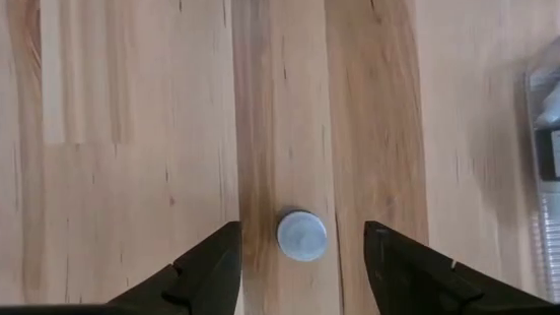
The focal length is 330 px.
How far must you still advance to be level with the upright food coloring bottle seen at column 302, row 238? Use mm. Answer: 33 millimeters
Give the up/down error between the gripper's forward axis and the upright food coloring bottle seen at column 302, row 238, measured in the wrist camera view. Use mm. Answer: down 21 millimeters
